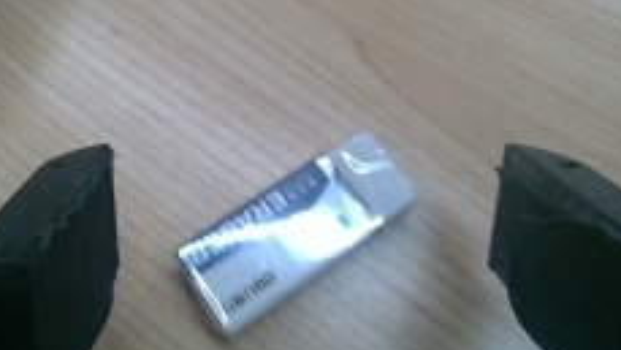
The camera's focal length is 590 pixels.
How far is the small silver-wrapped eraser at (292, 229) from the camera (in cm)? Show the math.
Real size: about 4.4 cm
Opposite edges: (200, 297), (390, 158)
Size in the image = sqrt((390 - 200)^2 + (297 - 158)^2) = 235 px
Depth = focal length * real size / size in the image = 590 * 4.4 / 235 = 11.0 cm
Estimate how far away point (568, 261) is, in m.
0.076
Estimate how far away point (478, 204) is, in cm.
12.0
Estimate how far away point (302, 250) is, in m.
0.105
